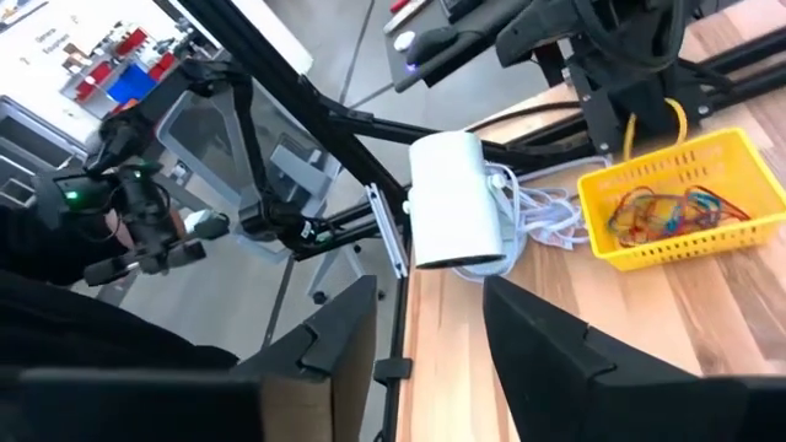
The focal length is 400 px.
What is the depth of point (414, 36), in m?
0.915
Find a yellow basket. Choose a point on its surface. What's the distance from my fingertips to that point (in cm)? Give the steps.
Where the fingertips would meet: at (431, 291), depth: about 10.9 cm
Yellow basket: at (716, 161), depth: about 41.1 cm
Ahead = object depth - fingertip depth = 41.1 - 10.9 = 30.2 cm
Right of the fingertips: about 32.5 cm
Down from the fingertips: about -8.2 cm
Total distance = sqrt(ahead^2 + right^2 + down^2) = sqrt(30.2^2 + 32.5^2 + (-8.2)^2) = 45.1 cm
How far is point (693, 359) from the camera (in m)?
0.350
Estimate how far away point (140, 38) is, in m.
4.446
